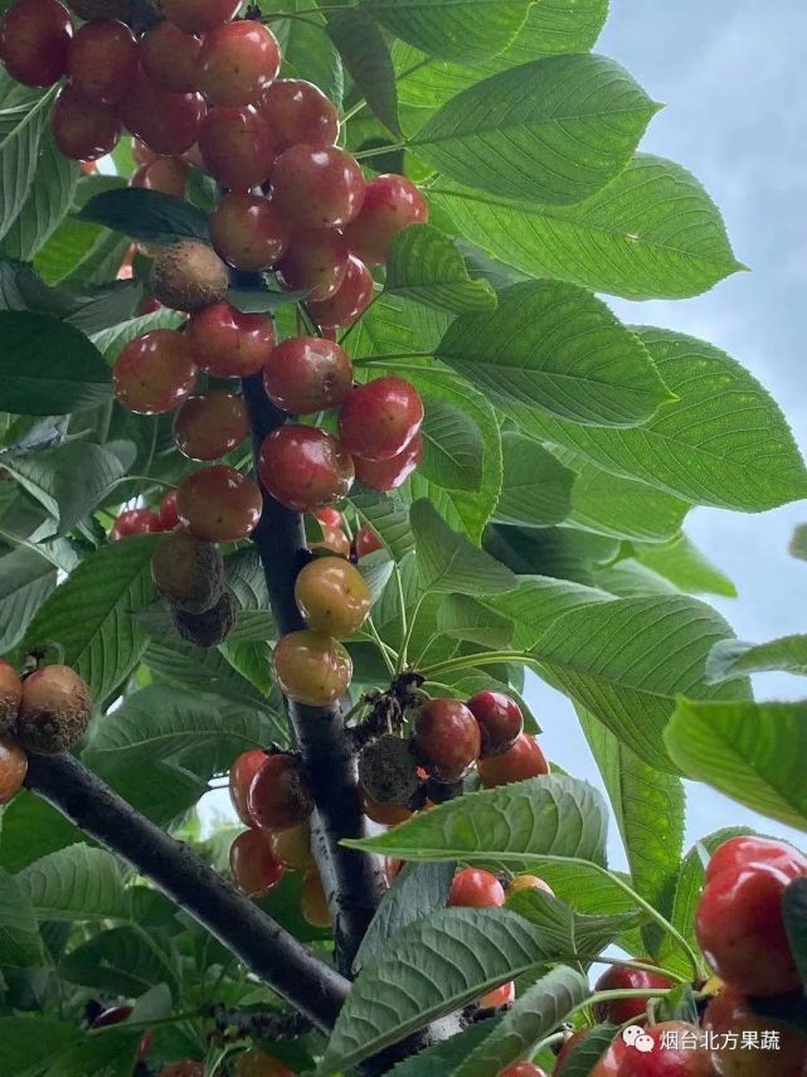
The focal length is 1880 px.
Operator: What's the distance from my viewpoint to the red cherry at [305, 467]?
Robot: Somewhere near 17.6 inches.
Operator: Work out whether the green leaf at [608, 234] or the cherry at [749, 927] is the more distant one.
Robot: The green leaf is the more distant one.
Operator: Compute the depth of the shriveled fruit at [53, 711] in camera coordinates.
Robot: Its depth is about 16.7 inches.
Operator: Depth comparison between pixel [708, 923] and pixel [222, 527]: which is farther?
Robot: Pixel [222, 527] is further.
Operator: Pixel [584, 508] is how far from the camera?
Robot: I'd say 24.8 inches.
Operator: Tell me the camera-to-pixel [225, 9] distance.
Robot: About 18.0 inches from the camera.
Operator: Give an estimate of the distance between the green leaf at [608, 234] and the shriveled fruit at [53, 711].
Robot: My estimate is 7.8 inches.
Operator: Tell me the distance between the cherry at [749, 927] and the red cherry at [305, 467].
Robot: The distance is about 6.3 inches.
